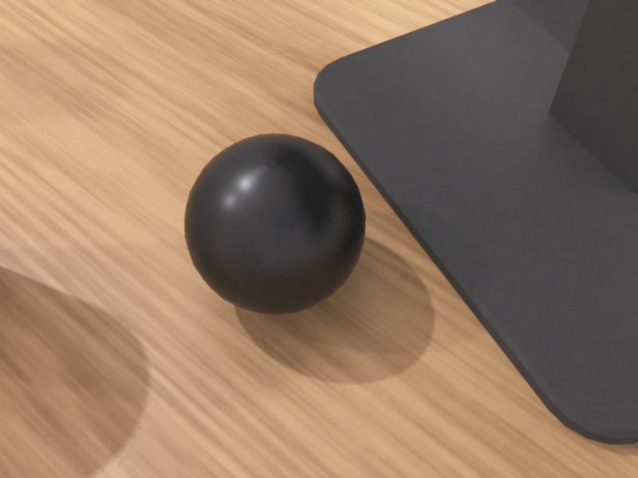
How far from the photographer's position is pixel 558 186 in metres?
0.300

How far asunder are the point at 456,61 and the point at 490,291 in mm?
133

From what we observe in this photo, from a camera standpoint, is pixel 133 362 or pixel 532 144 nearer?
pixel 133 362

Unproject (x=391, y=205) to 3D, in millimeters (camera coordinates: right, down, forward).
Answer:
(32, -14, 301)

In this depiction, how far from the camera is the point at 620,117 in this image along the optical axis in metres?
0.287

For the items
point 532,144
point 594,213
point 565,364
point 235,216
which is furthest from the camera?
point 532,144

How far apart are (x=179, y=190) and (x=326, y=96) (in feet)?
0.272

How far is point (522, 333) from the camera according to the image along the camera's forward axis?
0.258 metres

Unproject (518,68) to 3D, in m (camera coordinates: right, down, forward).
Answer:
(0.098, -0.084, 0.343)

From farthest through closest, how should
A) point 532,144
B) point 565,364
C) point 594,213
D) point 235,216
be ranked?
point 532,144
point 594,213
point 565,364
point 235,216

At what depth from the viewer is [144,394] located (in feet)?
0.836

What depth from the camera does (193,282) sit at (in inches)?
11.14

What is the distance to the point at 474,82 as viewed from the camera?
338mm

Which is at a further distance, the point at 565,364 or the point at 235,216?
the point at 565,364

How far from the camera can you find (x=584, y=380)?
9.75 inches

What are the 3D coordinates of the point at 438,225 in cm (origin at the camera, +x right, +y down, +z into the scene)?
(4.9, -0.5, 28.7)

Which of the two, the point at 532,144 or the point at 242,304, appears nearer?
the point at 242,304

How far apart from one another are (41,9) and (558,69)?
0.278m

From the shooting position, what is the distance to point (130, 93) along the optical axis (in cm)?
34.7

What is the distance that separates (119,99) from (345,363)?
0.589 feet

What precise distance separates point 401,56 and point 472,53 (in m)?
0.036

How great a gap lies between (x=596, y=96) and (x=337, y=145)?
0.374ft

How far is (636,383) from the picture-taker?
24.7cm
